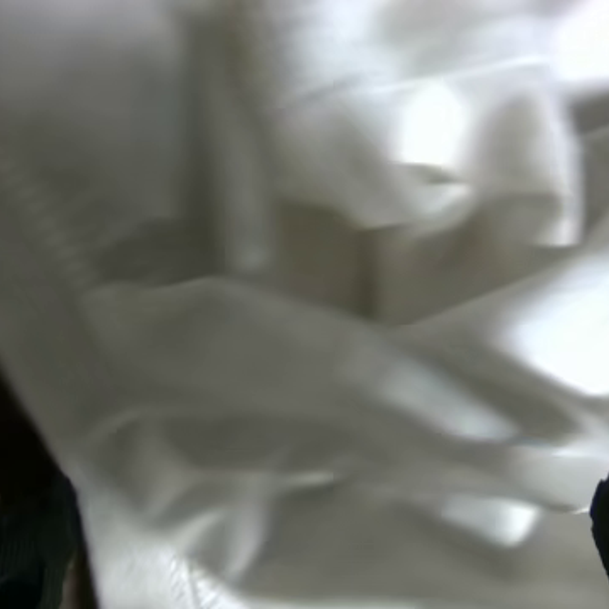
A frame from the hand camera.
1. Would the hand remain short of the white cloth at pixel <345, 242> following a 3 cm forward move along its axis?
Yes
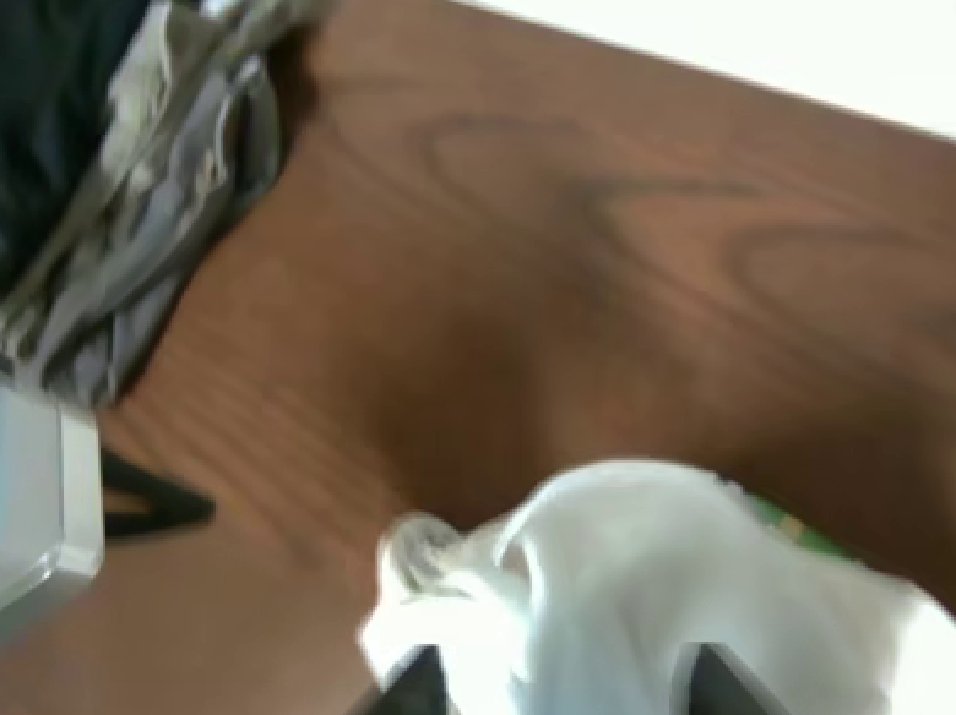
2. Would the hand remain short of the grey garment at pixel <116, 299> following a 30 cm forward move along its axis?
Yes
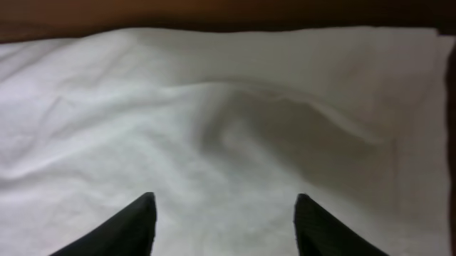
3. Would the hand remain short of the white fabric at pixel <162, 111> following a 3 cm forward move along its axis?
Yes
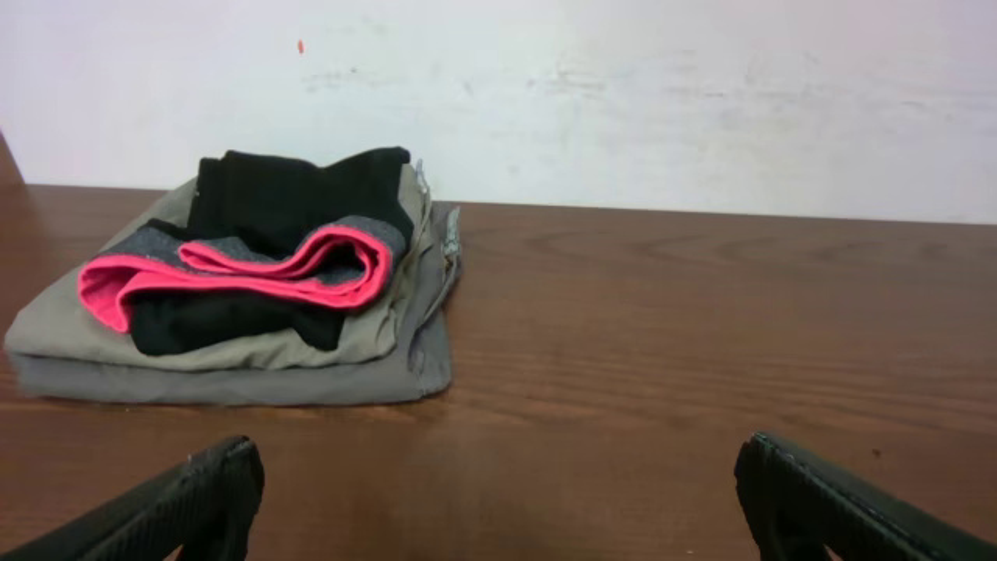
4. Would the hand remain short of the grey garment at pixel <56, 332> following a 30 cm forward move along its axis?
No
